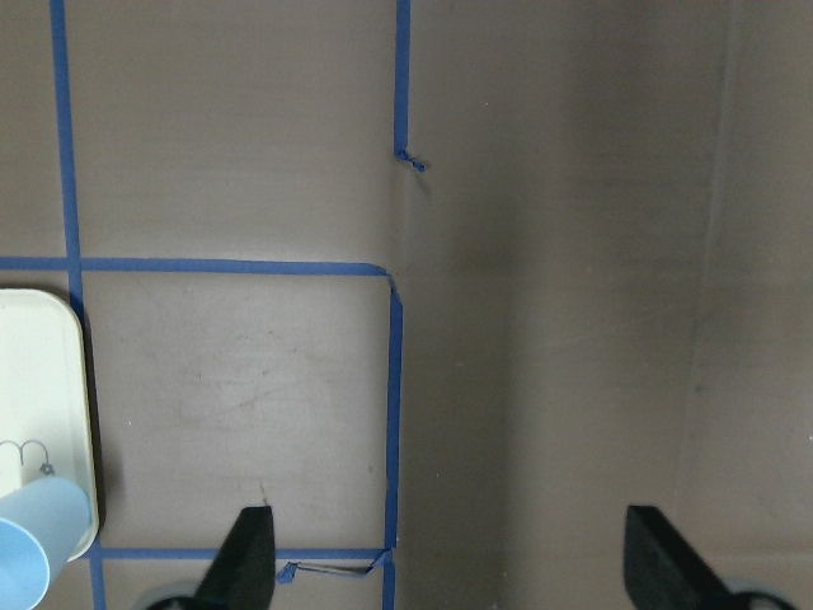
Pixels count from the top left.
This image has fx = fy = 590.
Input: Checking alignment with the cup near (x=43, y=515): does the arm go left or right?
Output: left
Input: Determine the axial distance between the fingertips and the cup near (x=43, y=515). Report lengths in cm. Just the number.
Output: 24
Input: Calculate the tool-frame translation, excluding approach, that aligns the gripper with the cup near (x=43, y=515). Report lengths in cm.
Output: left 27 / down 12
